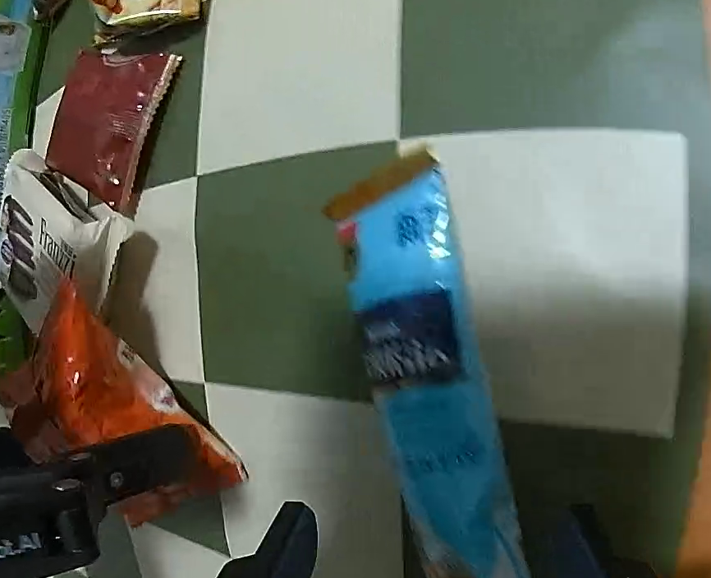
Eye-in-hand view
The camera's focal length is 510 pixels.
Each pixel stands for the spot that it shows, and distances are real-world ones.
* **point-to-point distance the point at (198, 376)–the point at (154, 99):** 105mm
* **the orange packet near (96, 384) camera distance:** 152mm
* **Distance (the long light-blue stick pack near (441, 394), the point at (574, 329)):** 35mm
